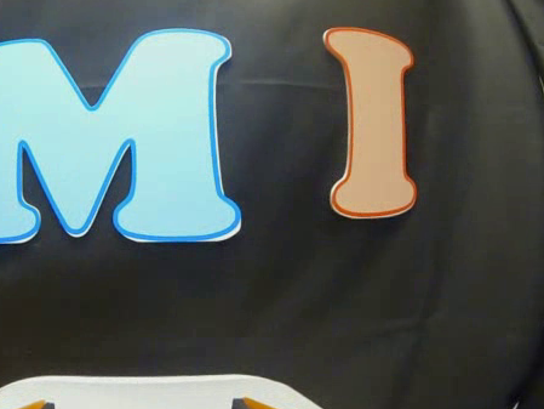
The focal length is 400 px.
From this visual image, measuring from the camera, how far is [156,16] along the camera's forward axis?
1.423ft

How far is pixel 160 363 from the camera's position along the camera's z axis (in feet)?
1.480

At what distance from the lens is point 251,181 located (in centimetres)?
46.3

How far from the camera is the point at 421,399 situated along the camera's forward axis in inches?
22.46

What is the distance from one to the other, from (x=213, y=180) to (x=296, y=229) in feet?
0.423

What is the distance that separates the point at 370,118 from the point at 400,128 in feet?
0.173

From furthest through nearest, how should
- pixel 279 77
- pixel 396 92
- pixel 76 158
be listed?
pixel 396 92, pixel 279 77, pixel 76 158

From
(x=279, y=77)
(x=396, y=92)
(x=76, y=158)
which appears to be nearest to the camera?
(x=76, y=158)

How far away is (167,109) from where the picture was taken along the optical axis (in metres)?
0.424

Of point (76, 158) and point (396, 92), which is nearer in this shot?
point (76, 158)

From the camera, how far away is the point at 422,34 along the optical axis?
545 millimetres

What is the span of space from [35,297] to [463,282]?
62.8 cm

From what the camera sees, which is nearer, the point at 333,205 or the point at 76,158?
the point at 76,158

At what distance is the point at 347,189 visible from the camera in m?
0.509

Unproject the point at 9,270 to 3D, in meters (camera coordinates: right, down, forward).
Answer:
(-0.316, 0.088, 0.384)

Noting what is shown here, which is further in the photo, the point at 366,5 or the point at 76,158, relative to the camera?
the point at 366,5

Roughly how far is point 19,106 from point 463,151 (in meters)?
0.631

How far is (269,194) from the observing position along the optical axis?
47.3cm

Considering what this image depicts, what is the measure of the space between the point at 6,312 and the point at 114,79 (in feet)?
1.191

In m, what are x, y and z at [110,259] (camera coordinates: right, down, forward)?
(-0.187, 0.072, 0.419)

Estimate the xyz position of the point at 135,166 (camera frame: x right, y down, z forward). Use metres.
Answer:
(-0.152, -0.050, 0.414)

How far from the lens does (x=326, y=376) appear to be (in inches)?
20.71

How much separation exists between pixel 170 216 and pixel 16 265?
205 mm
